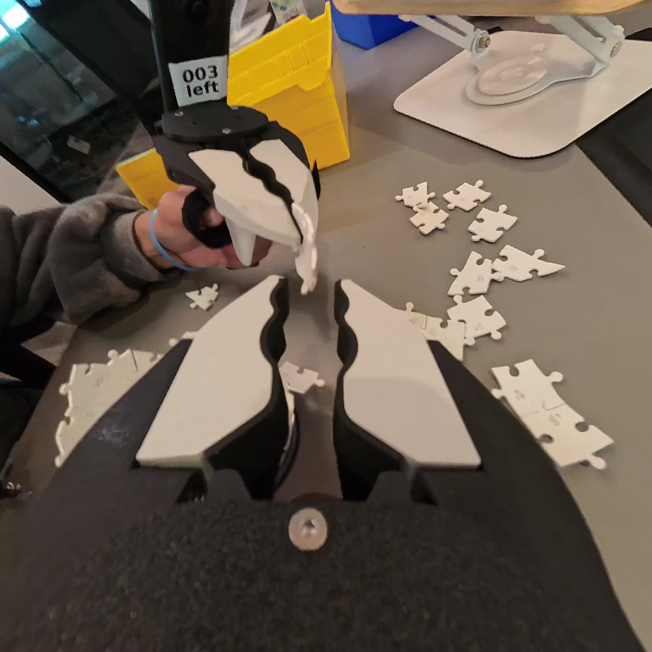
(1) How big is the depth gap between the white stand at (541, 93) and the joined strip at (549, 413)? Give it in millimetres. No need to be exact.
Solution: 125 mm.
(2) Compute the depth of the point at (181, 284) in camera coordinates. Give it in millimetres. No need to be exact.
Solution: 368 mm.
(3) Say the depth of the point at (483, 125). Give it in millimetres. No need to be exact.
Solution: 317 mm.
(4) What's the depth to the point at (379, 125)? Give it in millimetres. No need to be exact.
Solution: 391 mm.
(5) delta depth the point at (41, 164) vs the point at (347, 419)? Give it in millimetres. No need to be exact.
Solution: 2894 mm.
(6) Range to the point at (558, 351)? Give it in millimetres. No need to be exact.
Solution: 199 mm.
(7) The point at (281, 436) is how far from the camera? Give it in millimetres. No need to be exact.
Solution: 82 mm.
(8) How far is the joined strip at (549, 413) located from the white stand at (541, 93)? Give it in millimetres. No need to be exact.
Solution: 316 mm.
